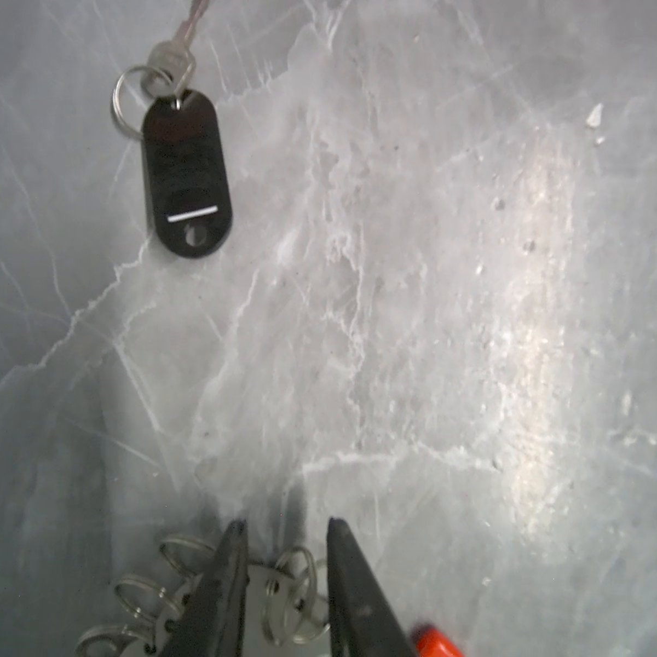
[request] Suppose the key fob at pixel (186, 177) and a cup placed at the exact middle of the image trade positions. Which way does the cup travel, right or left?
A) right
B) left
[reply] B
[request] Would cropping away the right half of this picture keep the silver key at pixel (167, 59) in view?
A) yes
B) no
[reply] A
